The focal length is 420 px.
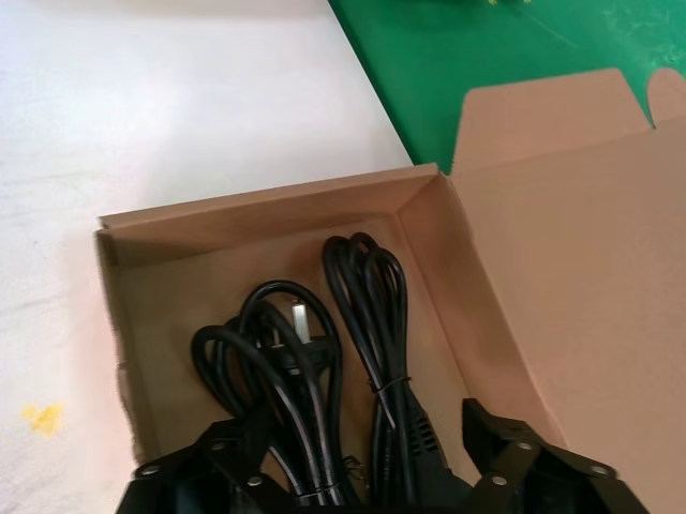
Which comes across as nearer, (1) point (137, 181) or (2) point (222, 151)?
(1) point (137, 181)

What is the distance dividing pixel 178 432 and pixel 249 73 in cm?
22.1

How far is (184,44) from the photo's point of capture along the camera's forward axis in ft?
0.874

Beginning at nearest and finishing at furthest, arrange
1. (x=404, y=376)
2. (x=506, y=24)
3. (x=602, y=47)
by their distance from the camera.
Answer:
(x=404, y=376) < (x=506, y=24) < (x=602, y=47)

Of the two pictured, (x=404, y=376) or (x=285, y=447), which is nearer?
(x=285, y=447)

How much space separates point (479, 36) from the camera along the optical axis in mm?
368

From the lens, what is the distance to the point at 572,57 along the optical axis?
0.415 metres

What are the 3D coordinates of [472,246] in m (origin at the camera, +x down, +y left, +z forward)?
(-0.007, -0.070, 0.231)

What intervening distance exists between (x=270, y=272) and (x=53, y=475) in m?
0.130

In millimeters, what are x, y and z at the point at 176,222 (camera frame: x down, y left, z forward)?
(-16, 72, 179)

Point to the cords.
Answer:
(370, 311)

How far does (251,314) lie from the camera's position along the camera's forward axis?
0.685 feet

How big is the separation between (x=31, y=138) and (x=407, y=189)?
0.201 m

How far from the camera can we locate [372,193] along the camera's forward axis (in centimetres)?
23.2

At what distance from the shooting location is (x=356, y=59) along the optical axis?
12.57 inches

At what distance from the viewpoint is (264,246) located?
9.38 inches

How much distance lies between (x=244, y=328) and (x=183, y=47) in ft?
0.614

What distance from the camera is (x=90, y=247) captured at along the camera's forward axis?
20.6 cm
